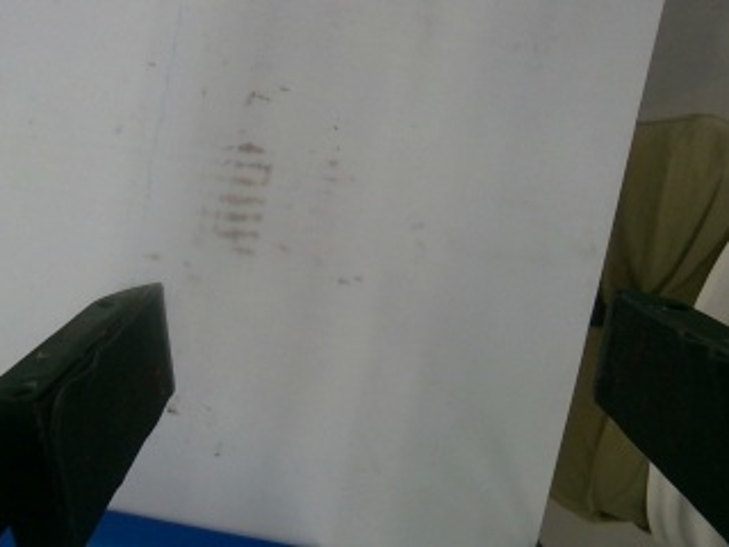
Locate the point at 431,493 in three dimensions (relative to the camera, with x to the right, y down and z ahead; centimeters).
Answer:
(4.4, 14.6, 33.1)

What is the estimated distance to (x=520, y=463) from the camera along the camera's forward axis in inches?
13.10

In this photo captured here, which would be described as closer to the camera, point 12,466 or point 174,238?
point 12,466

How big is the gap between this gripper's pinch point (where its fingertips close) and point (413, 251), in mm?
212

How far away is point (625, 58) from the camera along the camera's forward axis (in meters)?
0.321

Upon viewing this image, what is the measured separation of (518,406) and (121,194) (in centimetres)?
29.5

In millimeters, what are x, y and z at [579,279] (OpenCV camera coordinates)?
(138, 4, 328)

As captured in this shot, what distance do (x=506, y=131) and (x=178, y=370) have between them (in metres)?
0.264

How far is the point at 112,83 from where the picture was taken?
0.311 m

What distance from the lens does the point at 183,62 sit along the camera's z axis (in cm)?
31.2

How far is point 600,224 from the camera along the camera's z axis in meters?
0.327

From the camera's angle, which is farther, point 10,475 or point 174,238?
point 174,238

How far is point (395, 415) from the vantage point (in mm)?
328

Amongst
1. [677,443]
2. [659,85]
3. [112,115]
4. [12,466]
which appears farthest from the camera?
[659,85]

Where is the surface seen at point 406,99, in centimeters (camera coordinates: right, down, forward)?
(2.7, -11.1, 31.8)

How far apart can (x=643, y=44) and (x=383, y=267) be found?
0.215 m

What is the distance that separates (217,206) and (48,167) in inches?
4.54

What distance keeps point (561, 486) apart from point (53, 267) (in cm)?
46.0

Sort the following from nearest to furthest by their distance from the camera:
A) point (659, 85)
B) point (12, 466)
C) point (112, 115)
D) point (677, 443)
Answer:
point (12, 466) → point (677, 443) → point (112, 115) → point (659, 85)

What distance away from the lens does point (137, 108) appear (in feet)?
1.024

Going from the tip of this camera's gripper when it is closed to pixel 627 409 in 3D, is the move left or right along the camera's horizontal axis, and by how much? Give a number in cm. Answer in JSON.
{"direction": "right", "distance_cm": 4.4}

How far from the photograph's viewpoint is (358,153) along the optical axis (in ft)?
1.045

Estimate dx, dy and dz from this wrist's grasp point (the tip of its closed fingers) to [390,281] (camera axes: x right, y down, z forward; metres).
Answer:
(0.014, -0.002, 0.209)

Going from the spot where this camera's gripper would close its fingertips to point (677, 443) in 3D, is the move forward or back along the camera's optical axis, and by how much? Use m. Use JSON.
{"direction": "back", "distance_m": 0.035}

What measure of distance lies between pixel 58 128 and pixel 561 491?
508 mm

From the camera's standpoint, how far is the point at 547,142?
32.2cm

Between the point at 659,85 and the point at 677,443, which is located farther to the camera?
the point at 659,85
